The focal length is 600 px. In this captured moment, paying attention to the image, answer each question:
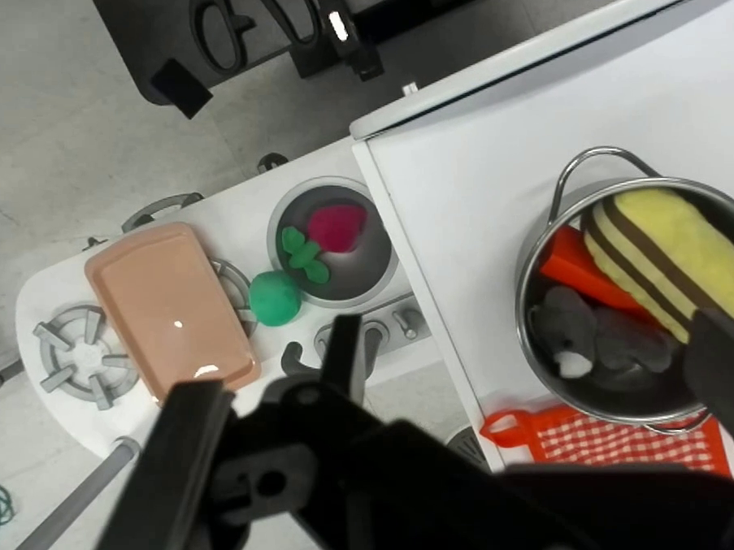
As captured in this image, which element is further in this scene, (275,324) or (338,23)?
(275,324)

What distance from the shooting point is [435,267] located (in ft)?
1.099

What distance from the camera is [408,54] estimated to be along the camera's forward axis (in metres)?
1.077

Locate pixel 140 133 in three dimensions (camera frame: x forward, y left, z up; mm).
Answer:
(1209, 439, 277)

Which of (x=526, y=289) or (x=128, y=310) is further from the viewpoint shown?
(x=128, y=310)

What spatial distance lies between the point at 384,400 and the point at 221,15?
923 millimetres

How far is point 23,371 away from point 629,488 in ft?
5.046

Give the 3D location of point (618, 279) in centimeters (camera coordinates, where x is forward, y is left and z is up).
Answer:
(28.3, -12.4, -0.2)

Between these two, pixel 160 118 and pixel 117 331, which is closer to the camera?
pixel 117 331

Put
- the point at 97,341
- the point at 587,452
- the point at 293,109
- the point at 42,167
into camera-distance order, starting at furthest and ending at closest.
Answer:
the point at 42,167 > the point at 293,109 > the point at 97,341 > the point at 587,452

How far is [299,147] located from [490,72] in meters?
0.933

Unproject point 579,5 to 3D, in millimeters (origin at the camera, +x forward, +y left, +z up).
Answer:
(1011, -371, 472)

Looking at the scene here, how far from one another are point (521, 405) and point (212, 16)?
1.140 ft

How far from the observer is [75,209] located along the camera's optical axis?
4.179 ft

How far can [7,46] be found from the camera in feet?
3.998

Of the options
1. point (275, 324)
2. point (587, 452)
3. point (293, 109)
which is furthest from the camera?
point (293, 109)

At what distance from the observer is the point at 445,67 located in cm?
107.1

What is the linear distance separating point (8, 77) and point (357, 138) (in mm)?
1187

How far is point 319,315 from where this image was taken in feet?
2.481

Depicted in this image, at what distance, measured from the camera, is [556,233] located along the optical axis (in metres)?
0.300

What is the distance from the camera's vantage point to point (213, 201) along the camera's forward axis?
748mm

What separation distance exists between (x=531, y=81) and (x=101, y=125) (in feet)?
3.653

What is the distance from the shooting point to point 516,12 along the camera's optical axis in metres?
1.031
